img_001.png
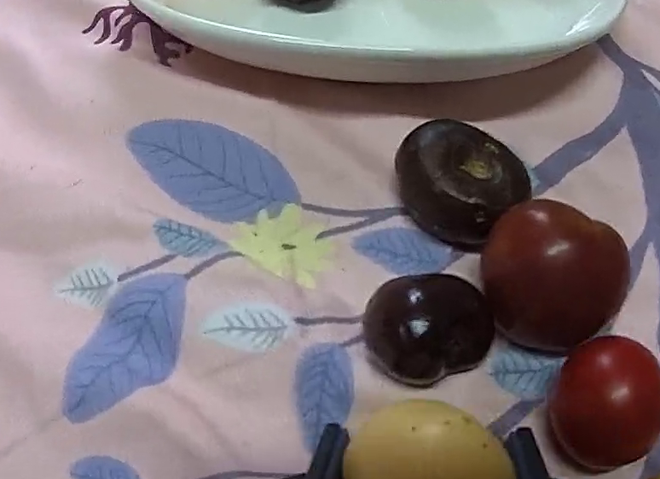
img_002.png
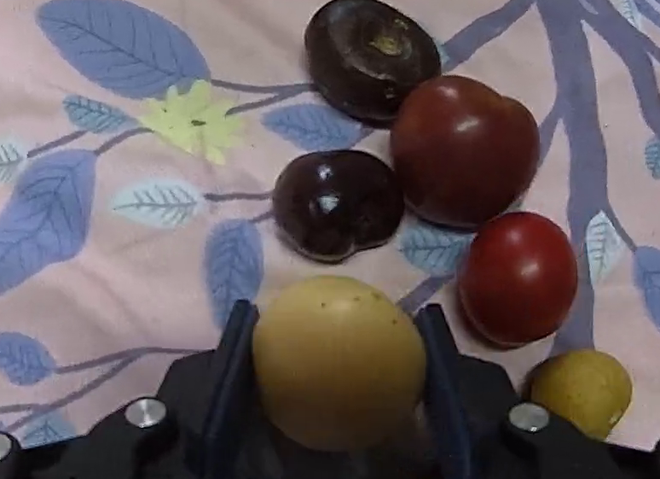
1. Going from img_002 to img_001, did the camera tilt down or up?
up
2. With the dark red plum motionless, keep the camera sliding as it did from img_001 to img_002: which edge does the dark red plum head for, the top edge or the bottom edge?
the top edge
